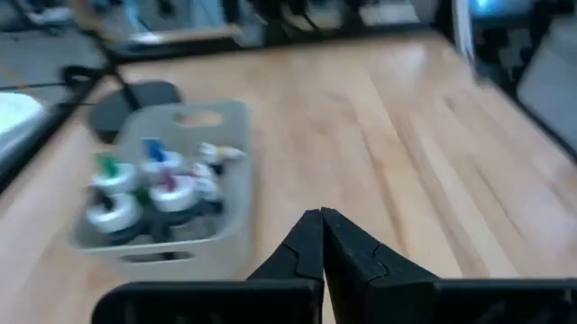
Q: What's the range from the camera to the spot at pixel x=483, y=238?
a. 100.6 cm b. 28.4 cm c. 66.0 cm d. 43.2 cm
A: b
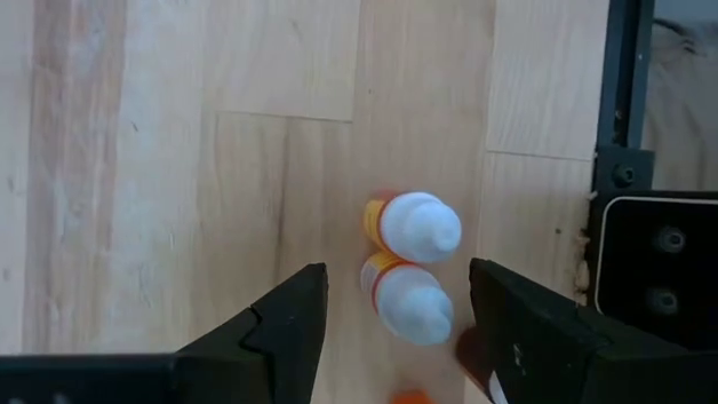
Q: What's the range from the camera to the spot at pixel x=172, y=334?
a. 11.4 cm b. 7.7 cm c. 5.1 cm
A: a
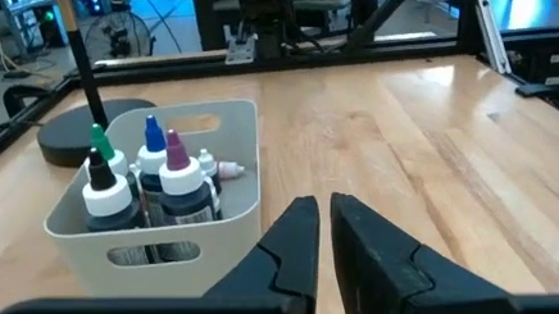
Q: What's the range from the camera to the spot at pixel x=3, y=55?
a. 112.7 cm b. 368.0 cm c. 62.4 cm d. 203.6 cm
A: b
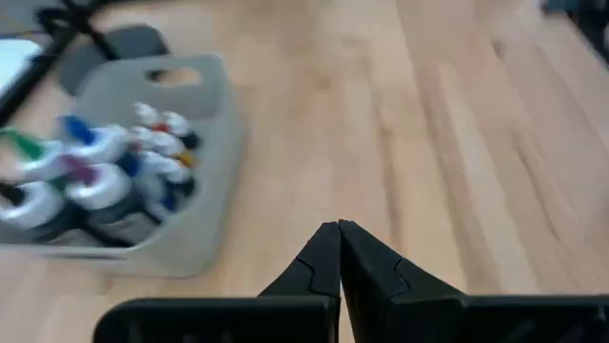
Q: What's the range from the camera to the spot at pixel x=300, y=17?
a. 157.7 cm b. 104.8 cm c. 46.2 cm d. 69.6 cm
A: c
